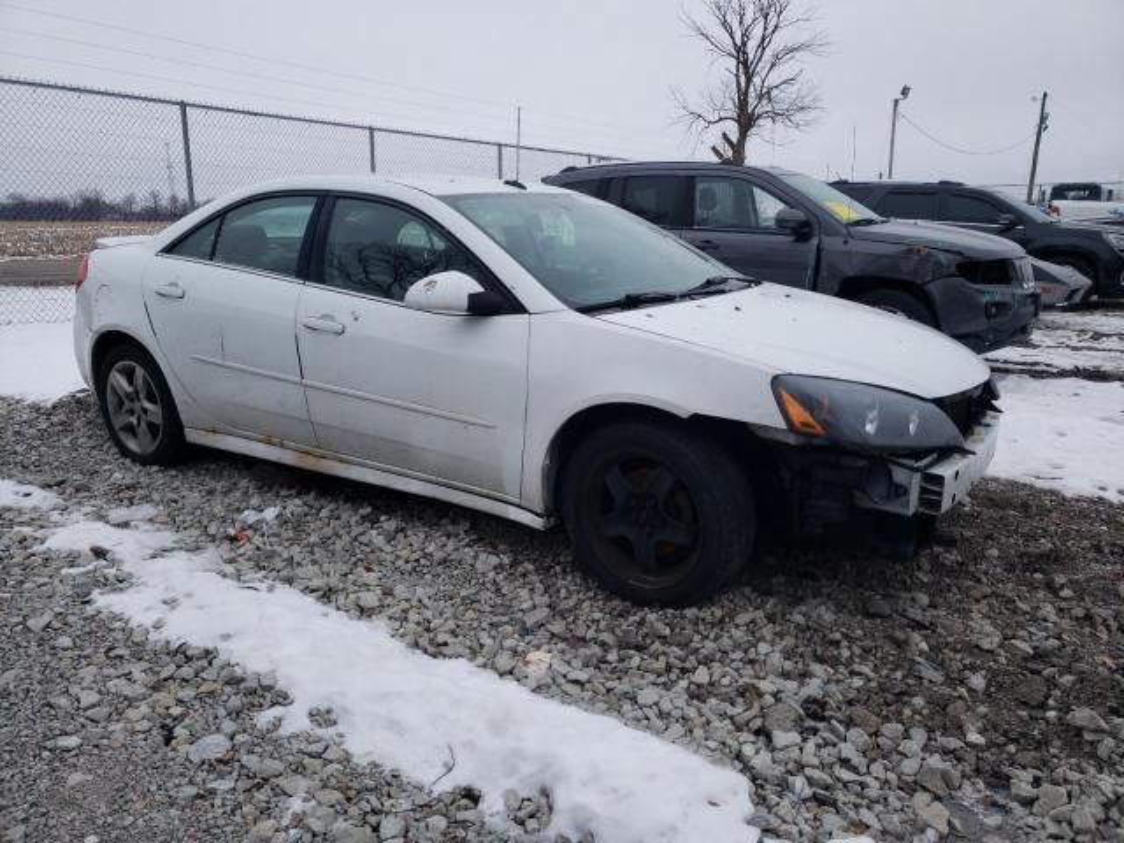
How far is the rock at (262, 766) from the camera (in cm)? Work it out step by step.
Endpoints: (240, 759), (284, 769)
Real span ≈ 12.3 cm
Span in the image = √((284 - 240)² + (769 - 759)²) = 45 px
Focal length ≈ 880 px
Distance from the camera = focal length · real span / span in the image = 880 · 12.3 / 45 = 240.5 cm
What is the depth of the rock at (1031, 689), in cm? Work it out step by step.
Endpoints: (1013, 691), (1048, 691)
Real span ≈ 11.1 cm
Span in the image = 1048 - 1013 = 35 px
Distance from the camera = focal length · real span / span in the image = 880 · 11.1 / 35 = 279.1 cm
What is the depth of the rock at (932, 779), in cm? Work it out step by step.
Endpoints: (917, 773), (948, 791)
Real span ≈ 9.8 cm
Span in the image = √((948 - 917)² + (791 - 773)²) = 36 px
Distance from the camera = focal length · real span / span in the image = 880 · 9.8 / 36 = 239.6 cm
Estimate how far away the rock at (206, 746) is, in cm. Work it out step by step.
Endpoints: (187, 754), (231, 742)
Real span ≈ 12.9 cm
Span in the image = √((231 - 187)² + (754 - 742)²) = 46 px
Distance from the camera = focal length · real span / span in the image = 880 · 12.9 / 46 = 246.8 cm
